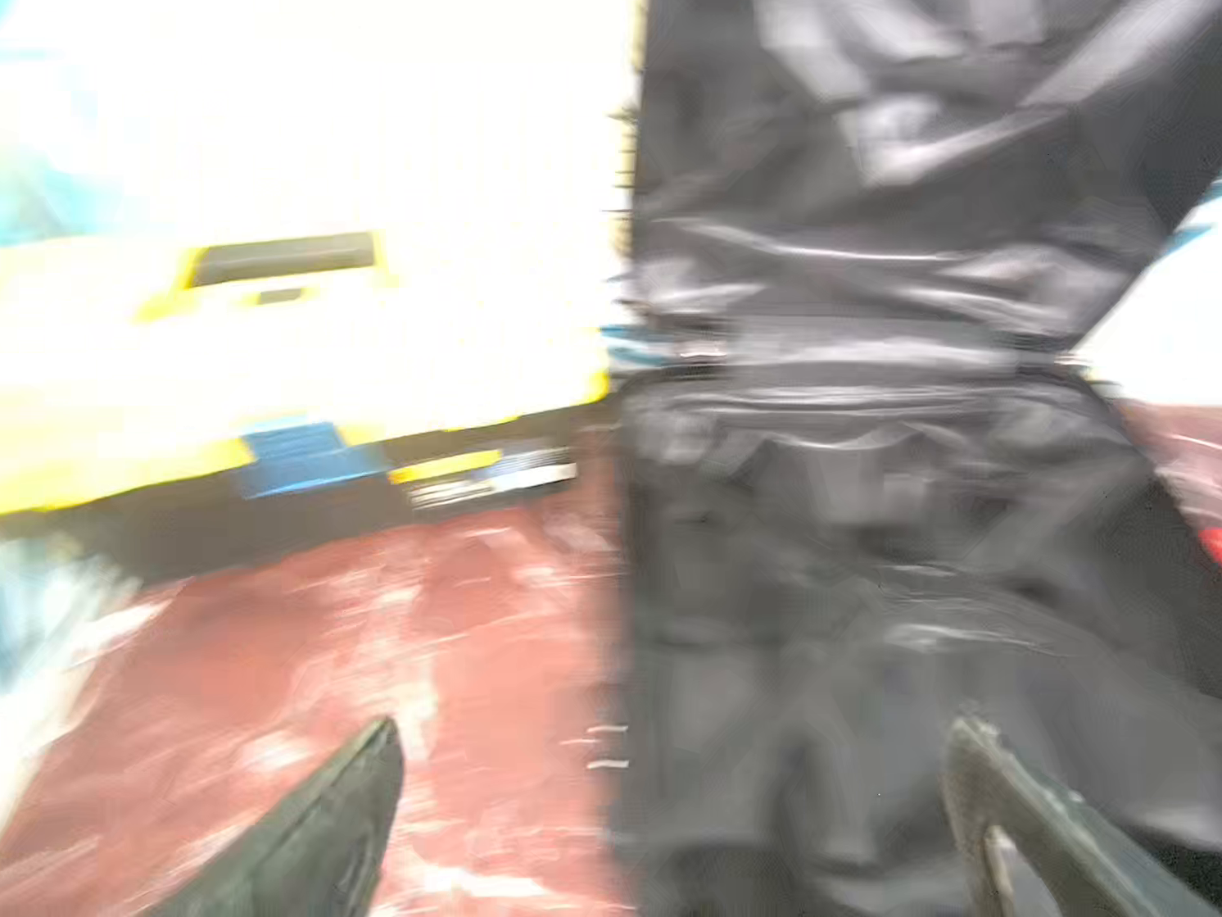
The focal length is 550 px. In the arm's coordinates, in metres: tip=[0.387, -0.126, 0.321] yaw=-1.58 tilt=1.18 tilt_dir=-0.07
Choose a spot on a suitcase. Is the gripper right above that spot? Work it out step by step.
Suitcase: at (866, 444)
Where the gripper would land: (599, 874)
Offset right in the image ≈ 0.208 m
Offset up in the image ≈ 0.279 m
Image right, in the arm's axes = (cos(yaw), sin(yaw)) = (cos(-1.58), sin(-1.58)) = (-0.009, -1.000)
Image up, in the arm's axes = (-sin(yaw), cos(yaw)) = (1.000, -0.009)
Move = offset right * image right + offset up * image up = 0.208 * (-0.009, -1.000) + 0.279 * (1.000, -0.009) = (0.277, -0.211) m
New position = tip + move = (0.387, -0.126) + (0.277, -0.211) = (0.664, -0.337) m
Length of the move = sqrt(0.277^2 + (-0.211)^2) = 0.348 m
Lined up (within 0.02 m)? 0.348 >= 0.02, so no
